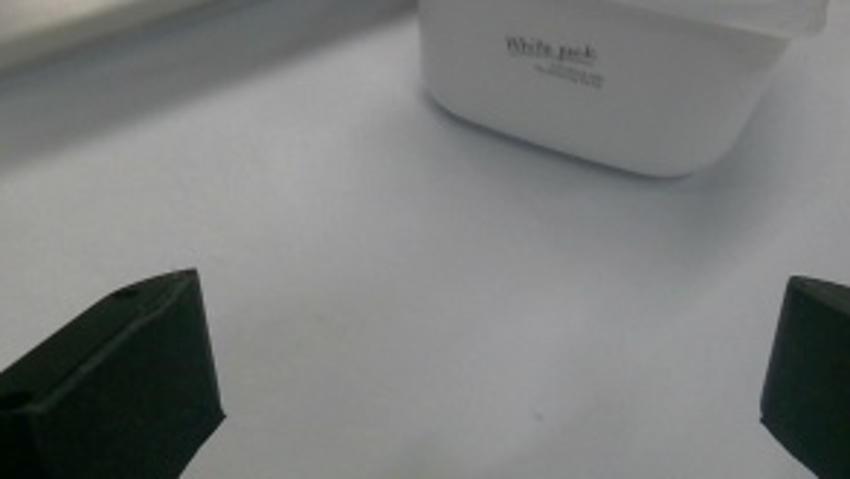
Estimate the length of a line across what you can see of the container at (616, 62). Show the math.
Actual size ≈ 9.8 cm
Edges: (425, 72), (770, 72)
Size in the image = 770 − 425 = 345 px
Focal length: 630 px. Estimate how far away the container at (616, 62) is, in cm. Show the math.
Distance = focal length × actual size / size in the image = 630 × 9.8 / 345 = 17.9 cm
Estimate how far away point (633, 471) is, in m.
0.14
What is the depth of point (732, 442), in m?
0.15
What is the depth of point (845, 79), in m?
0.24
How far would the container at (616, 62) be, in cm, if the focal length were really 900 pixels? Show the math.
Distance = focal length × actual size / size in the image = 900 × 9.8 / 345 = 25.6 cm
